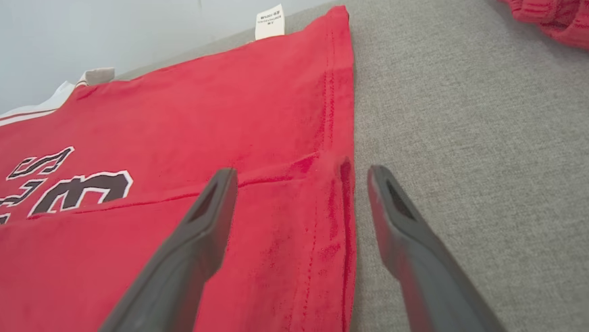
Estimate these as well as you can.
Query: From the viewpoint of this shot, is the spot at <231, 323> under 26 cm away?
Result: yes
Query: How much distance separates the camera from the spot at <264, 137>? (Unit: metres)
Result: The camera is separated from the spot at <264, 137> by 0.22 m.
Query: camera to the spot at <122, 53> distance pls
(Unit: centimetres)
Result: The estimated depth of the spot at <122, 53> from the camera is 55 cm.
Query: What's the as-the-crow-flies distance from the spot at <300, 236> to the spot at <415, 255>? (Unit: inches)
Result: The direct distance between the spot at <300, 236> and the spot at <415, 255> works out to 3 in.
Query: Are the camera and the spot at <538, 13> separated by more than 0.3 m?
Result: no
